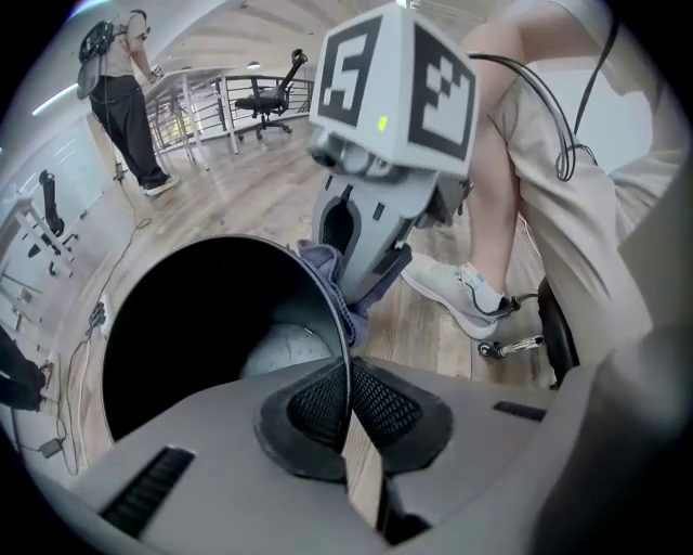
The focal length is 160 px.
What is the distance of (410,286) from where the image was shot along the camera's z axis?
0.421 metres

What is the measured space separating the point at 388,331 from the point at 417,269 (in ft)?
0.593

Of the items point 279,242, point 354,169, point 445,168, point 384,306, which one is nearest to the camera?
point 445,168

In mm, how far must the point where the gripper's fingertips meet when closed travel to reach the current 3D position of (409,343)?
274

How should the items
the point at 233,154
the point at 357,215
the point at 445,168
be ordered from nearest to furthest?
the point at 445,168 → the point at 357,215 → the point at 233,154

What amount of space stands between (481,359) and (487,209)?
0.345 m

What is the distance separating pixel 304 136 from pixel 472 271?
2.065 m

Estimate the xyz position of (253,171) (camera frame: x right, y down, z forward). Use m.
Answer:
(-0.569, -0.639, 0.811)

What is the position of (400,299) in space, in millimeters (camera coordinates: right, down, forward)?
(131, 58, 395)

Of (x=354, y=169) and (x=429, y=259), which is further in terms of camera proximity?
(x=429, y=259)

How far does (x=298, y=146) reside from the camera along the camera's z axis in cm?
114.0

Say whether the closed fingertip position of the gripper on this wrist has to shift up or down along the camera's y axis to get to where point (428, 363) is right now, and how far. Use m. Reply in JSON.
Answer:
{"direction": "down", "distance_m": 0.135}

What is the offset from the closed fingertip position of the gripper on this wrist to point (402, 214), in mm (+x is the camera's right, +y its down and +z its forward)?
(22, -88, -26)

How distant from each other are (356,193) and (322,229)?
0.165 ft

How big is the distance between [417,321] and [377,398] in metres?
0.330

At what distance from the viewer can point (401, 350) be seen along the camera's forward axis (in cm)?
32.3

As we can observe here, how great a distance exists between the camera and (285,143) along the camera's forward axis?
4.014ft

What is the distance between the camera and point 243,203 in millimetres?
602

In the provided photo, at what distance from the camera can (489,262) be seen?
0.280 meters

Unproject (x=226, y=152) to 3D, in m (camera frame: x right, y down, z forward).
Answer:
(-1.204, -1.244, 1.167)

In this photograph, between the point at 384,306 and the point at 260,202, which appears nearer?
the point at 384,306

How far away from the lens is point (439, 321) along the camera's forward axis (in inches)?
14.40

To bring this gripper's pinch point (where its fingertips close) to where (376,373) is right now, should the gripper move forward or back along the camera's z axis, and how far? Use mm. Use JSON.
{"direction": "back", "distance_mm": 26}

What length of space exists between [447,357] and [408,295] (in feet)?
0.579

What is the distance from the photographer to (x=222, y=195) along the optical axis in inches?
25.52

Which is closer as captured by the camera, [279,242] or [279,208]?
[279,242]

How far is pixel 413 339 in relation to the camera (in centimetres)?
33.7
